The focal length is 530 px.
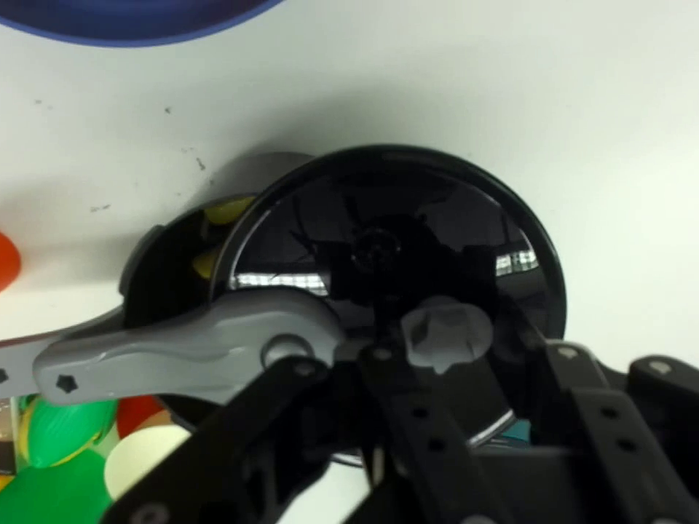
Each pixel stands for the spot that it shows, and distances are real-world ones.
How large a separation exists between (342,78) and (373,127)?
0.087 ft

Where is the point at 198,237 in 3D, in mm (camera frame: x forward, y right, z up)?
(245, -70, 11)

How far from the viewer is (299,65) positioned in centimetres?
23.9

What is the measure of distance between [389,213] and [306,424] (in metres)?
0.086

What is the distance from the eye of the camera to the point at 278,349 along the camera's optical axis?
0.575 ft

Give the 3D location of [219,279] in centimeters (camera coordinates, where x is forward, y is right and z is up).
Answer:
(18.3, -4.5, -0.6)

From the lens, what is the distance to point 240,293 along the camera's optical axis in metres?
0.178

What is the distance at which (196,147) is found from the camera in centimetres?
25.4

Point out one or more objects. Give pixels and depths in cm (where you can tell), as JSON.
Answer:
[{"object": "black pot", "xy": [163, 290]}, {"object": "black lid", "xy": [396, 217], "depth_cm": 18.1}]

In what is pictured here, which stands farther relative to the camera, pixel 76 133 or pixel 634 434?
pixel 76 133

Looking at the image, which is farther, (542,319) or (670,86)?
(670,86)

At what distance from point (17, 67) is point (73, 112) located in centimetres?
2.9

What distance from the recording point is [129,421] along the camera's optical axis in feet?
0.921

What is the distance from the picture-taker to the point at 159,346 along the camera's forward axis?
0.177 meters

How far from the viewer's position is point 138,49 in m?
0.236

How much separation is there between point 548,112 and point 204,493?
0.227 meters

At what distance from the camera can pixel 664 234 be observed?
0.274 meters

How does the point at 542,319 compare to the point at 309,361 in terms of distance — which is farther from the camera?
the point at 542,319
